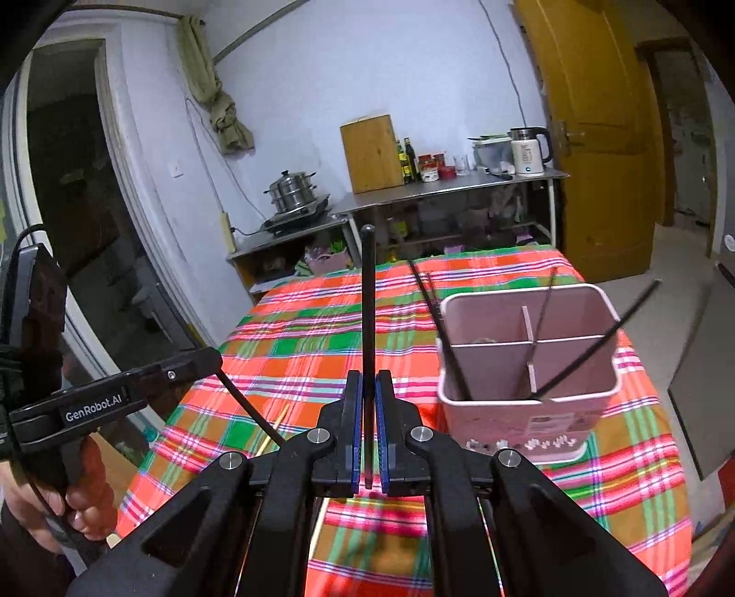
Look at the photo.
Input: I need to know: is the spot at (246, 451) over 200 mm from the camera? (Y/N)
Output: Y
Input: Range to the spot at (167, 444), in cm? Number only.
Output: 34.8
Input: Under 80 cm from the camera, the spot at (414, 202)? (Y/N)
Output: N
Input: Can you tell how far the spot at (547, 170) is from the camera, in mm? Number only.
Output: 1028
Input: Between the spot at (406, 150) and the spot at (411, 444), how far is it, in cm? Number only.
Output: 163.7
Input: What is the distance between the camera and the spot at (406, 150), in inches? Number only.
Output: 55.4
